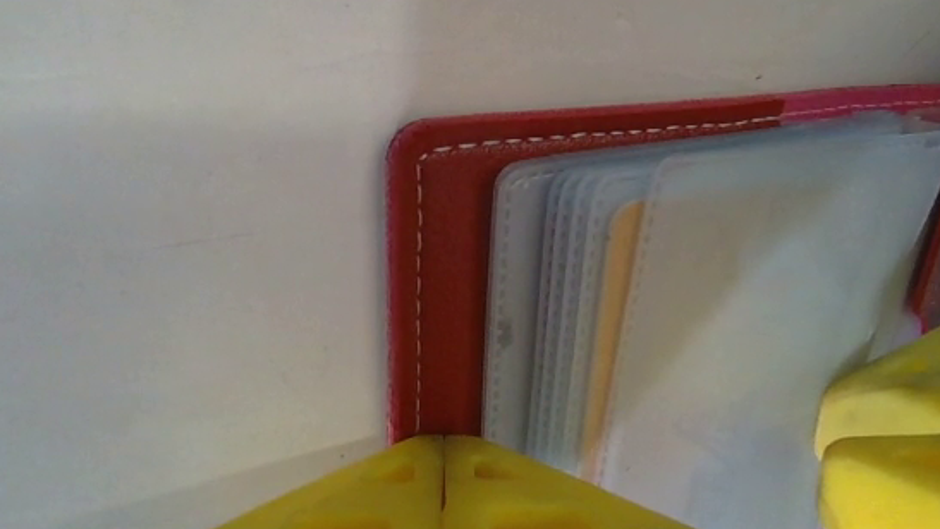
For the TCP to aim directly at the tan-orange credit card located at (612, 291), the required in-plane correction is 2.2 centimetres right and 2.6 centimetres up.
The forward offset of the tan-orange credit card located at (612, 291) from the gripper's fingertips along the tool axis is 0.6 centimetres.
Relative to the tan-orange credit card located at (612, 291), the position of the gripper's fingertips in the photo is lower.
